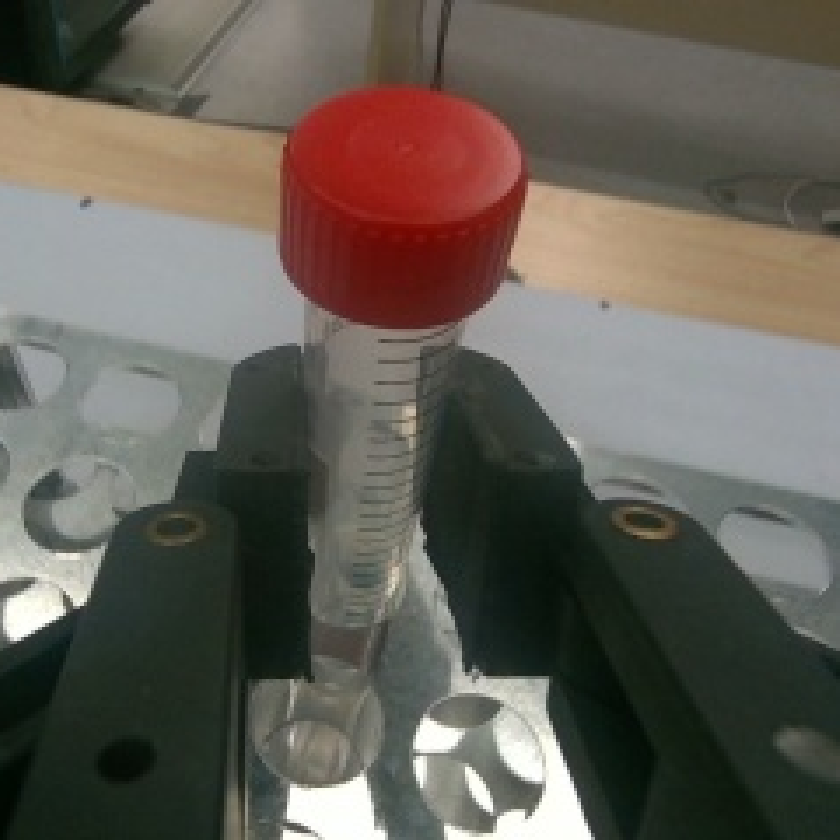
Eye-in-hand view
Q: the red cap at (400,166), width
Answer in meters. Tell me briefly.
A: The red cap at (400,166) is approximately 0.018 meters in width.
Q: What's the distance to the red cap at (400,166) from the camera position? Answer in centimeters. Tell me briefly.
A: In this image, the depth of the red cap at (400,166) is roughly 5.6 centimeters.
